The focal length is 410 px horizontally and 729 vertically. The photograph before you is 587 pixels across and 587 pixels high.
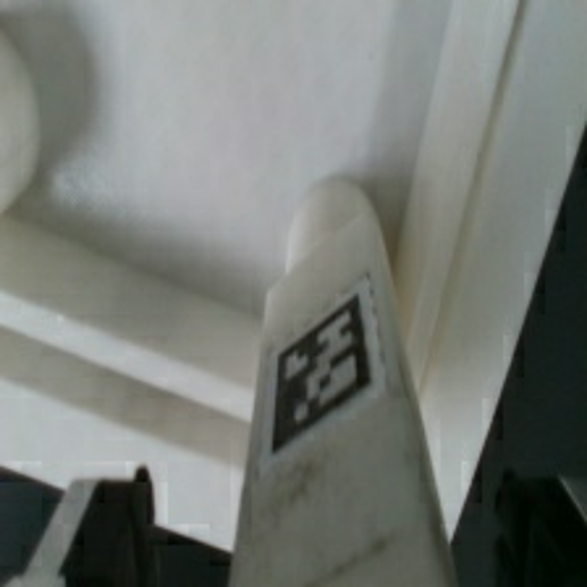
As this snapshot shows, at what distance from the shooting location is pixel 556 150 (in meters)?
0.100

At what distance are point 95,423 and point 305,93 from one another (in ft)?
0.278

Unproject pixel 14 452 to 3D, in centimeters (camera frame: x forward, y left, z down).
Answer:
(13.0, 8.9, 2.9)

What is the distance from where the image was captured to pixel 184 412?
127mm

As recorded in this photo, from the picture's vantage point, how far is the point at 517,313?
111 mm

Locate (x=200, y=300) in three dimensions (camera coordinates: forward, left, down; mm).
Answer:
(141, 33, 2)

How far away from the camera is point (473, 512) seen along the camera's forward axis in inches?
6.59

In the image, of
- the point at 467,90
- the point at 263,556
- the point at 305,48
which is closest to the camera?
the point at 263,556

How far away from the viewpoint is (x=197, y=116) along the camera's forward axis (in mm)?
128

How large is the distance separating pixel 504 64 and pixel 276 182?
6.6 cm

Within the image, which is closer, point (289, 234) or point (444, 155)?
point (444, 155)

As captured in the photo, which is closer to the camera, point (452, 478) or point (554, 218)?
point (554, 218)

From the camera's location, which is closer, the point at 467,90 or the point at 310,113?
the point at 467,90

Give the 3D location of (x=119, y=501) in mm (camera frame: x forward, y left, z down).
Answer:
(77, 33, 22)

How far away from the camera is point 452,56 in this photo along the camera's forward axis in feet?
0.370

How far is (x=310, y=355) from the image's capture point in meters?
0.087

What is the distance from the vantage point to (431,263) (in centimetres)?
11.0

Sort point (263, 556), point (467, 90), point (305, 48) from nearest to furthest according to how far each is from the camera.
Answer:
point (263, 556) → point (467, 90) → point (305, 48)

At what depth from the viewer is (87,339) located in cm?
12.0

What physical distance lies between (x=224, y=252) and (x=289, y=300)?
0.043 meters

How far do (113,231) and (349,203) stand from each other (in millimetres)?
77

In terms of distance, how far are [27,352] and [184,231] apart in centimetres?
5.0

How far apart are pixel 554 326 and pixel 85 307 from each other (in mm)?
155
